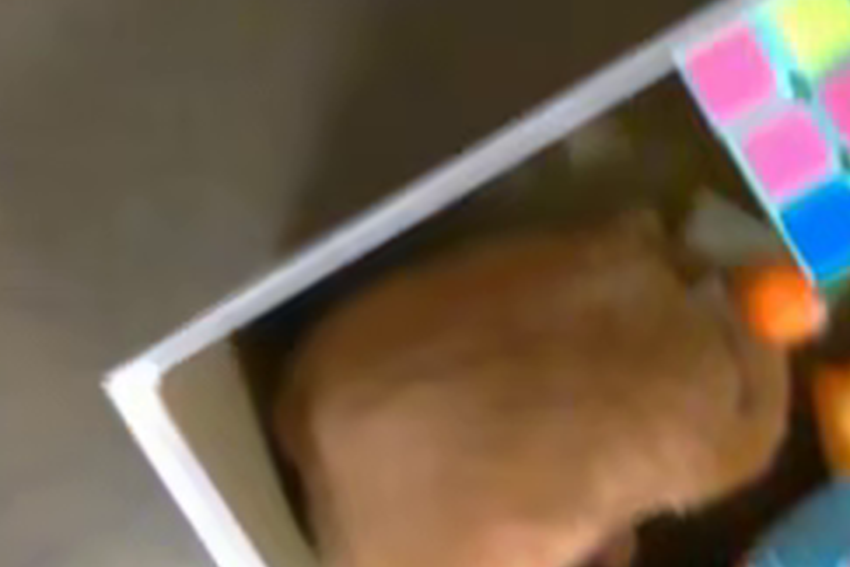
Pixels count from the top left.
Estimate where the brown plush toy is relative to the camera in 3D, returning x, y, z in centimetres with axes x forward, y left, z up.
(23.4, -1.5, -2.4)
